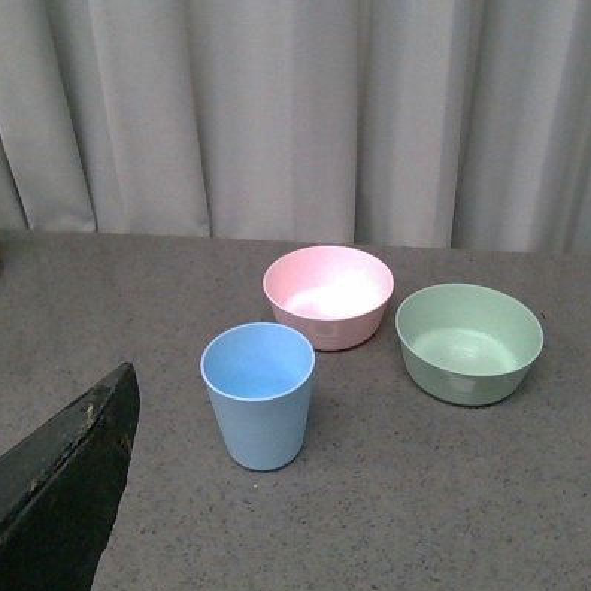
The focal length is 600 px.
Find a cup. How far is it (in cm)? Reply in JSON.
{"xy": [258, 364], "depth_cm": 45.0}
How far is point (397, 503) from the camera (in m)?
0.40
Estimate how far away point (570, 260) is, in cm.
67.3
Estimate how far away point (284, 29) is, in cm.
57.1
